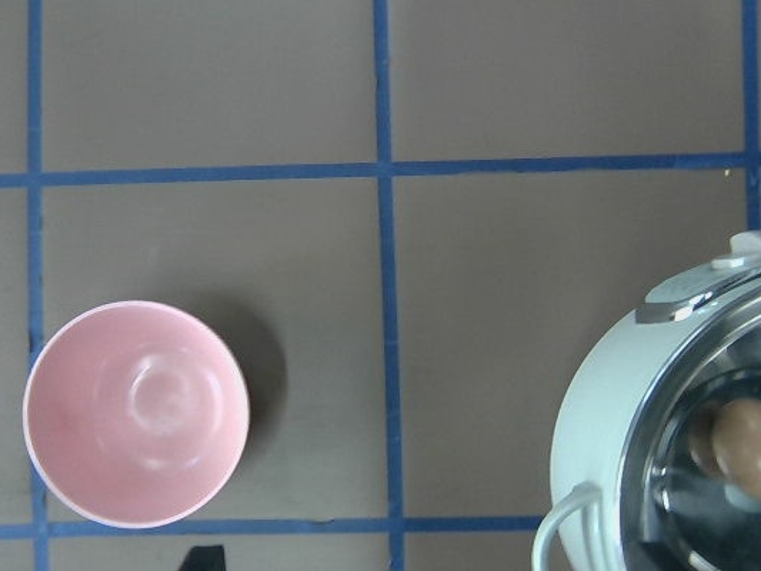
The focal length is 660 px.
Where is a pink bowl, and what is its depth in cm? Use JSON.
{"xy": [134, 404], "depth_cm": 43.9}
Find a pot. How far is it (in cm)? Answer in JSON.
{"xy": [687, 516], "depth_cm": 38.2}
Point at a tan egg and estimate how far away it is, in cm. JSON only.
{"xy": [757, 444], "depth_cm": 35.6}
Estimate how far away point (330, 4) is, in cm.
44.9
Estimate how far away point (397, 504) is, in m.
0.438
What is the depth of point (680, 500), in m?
0.383
